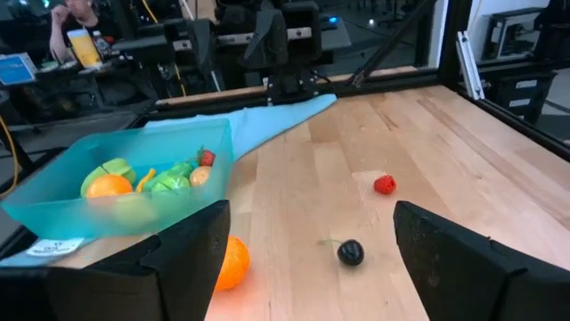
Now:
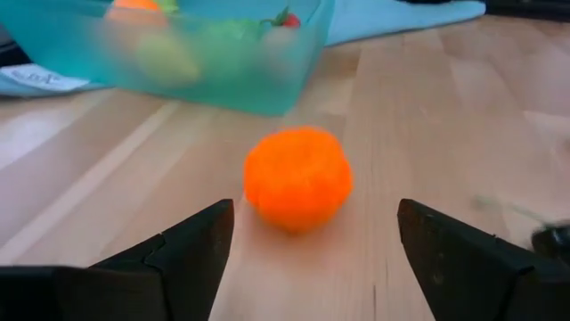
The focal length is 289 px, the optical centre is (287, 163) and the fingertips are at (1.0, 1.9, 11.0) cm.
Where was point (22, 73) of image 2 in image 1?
[39, 249]
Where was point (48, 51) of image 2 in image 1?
[52, 228]
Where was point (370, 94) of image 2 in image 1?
[265, 190]
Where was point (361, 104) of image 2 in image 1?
[260, 200]
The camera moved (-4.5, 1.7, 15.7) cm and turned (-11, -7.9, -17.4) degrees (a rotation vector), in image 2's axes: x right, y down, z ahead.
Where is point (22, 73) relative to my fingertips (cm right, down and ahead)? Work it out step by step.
In image 1: (39, 249)
Lens distortion: small
Corrected for the turn = (39, 249) rotated by (11, 7.9, 17.4) degrees = (99, 124)
Disparity in x = 99 - 22 = 77 px
Pixels from centre = 99 - 287 = -188 px
Depth = (focal length * move right - pixels from centre * move ahead) / disparity = (289 * (-4.5) - (-188) * 15.7) / 77 = (-1300.5 - (-2951.6)) / 77 = 1651.1 / 77 = 21.4 cm
Right of the camera ~ -19.8 cm
Down from the camera ~ -6.7 cm
Offset = (right, down, depth) - fingertips = (-19.8, -6.7, 21.4) - (1.0, 1.9, 11.0) = (-20.8, -8.6, 10.4) cm
Between the fingers? no
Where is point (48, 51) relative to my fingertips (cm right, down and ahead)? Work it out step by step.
In image 1: (52, 228)
Lens distortion: small
Corrected for the turn = (52, 228) rotated by (11, 7.9, 17.4) degrees = (112, 109)
Disparity in x = 112 - 48 = 64 px
Pixels from centre = 112 - 287 = -175 px
Depth = (focal length * move right - pixels from centre * move ahead) / disparity = (289 * (-4.5) - (-175) * 15.7) / 64 = (-1300.5 - (-2747.5)) / 64 = 1447 / 64 = 22.6 cm
Right of the camera ~ -18.9 cm
Down from the camera ~ -8.9 cm
Offset = (right, down, depth) - fingertips = (-18.9, -8.9, 22.6) - (1.0, 1.9, 11.0) = (-19.9, -10.8, 11.6) cm
Between the fingers? no
